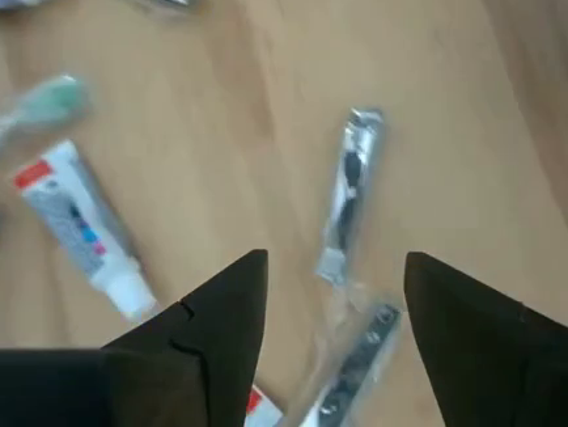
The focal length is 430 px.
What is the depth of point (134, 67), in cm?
22.5
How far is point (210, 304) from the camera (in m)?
0.073
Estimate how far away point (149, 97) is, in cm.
22.2
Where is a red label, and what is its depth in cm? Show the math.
Position in the image: (39, 169)
Opposite edges: (15, 184), (48, 165)
Apparent span = √((48 − 15)² + (184 − 165)²) = 38 px
True span ≈ 1.9 cm
Depth = focal length × true span ÷ apparent span = 430 × 1.9 ÷ 38 = 21.5 cm
